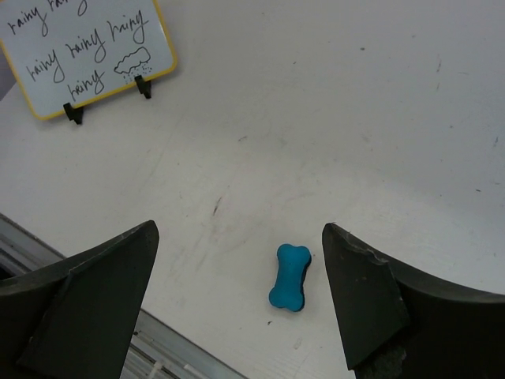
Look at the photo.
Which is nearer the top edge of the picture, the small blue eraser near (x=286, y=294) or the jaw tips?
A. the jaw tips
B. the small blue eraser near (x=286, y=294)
A
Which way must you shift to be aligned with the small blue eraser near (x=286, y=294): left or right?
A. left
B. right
B
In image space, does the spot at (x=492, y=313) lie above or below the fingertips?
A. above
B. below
B
